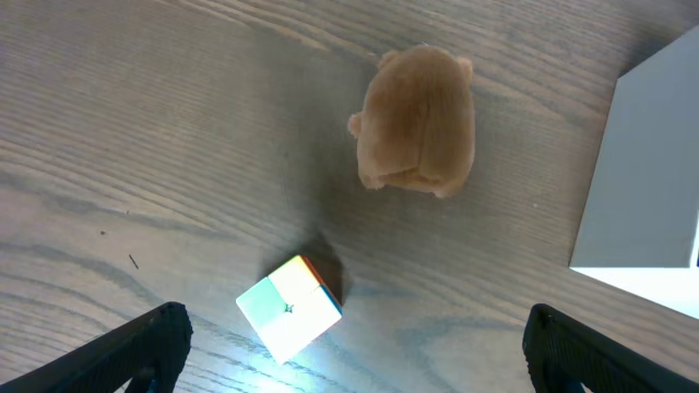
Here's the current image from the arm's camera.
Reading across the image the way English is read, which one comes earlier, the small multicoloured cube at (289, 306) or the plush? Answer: The small multicoloured cube
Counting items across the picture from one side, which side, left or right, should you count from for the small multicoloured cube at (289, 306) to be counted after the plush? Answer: Right
